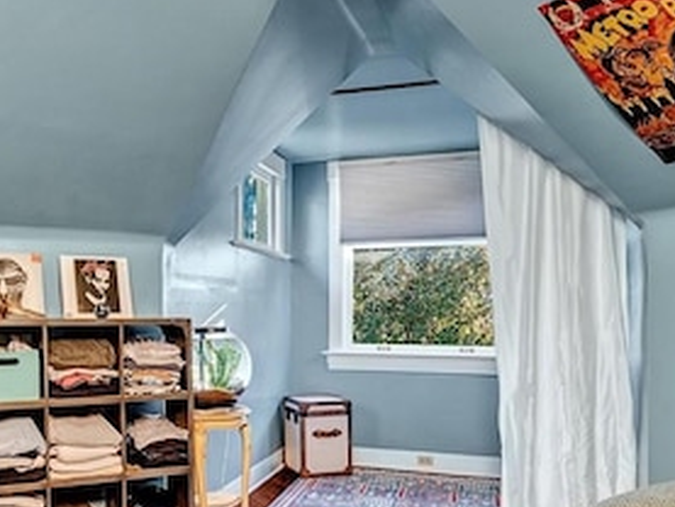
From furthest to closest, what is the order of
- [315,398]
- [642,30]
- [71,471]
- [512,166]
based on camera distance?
[315,398], [512,166], [71,471], [642,30]

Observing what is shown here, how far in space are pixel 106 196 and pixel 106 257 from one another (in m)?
0.31

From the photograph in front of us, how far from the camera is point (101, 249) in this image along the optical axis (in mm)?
2984

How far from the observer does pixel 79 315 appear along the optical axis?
2735 mm

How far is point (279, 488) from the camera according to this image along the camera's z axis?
13.1 ft

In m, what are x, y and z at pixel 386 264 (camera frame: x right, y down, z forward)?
(0.32, 0.11, 4.93)

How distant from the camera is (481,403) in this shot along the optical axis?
4.57 m

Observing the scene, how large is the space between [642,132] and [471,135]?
214cm

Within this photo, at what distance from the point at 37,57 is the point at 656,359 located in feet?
8.51

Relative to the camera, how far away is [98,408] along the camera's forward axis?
275cm

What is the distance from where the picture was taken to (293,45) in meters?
2.74

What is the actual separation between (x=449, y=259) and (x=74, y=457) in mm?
3088

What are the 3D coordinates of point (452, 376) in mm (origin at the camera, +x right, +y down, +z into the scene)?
(772, 888, 4647)

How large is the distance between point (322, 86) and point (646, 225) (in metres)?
1.51

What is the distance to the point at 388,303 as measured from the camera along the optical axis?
4.90m

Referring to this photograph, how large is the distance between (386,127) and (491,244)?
1.40 meters

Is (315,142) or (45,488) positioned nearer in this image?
(45,488)

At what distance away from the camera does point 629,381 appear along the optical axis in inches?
115

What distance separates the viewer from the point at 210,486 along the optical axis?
3448mm

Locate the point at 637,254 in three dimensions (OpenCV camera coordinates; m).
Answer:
(1.26, 0.03, 3.02)

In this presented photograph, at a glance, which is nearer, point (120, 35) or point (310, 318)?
point (120, 35)

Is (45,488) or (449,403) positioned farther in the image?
(449,403)

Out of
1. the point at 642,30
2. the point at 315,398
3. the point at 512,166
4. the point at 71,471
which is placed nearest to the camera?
the point at 642,30
